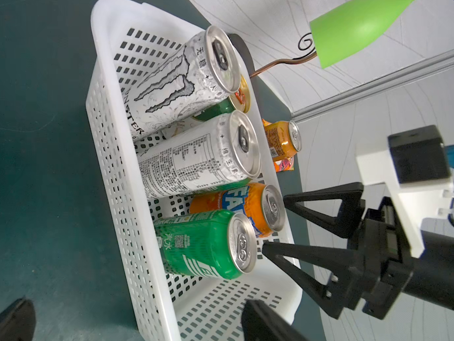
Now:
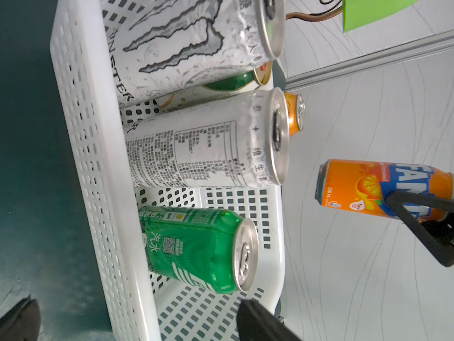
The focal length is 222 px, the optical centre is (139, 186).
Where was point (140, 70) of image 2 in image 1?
[146, 111]
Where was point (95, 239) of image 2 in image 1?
[119, 239]
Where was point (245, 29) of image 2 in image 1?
[206, 78]
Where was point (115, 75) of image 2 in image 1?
[129, 117]
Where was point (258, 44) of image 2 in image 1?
[216, 85]
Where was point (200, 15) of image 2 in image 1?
[178, 73]
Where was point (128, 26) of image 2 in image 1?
[137, 85]
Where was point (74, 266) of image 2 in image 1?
[104, 264]
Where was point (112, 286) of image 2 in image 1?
[134, 275]
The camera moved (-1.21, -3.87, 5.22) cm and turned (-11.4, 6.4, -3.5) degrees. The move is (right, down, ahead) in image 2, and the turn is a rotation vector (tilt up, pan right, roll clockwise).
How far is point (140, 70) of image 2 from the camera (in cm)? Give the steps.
Same point in image 1: (146, 111)
Lens distortion: small, but non-square pixels can throw off triangulation
Depth ~ 15.0 cm
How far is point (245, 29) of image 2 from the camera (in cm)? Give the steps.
Same point in image 1: (206, 78)
Lens distortion: small, but non-square pixels can throw off triangulation
Depth ~ 10.7 cm
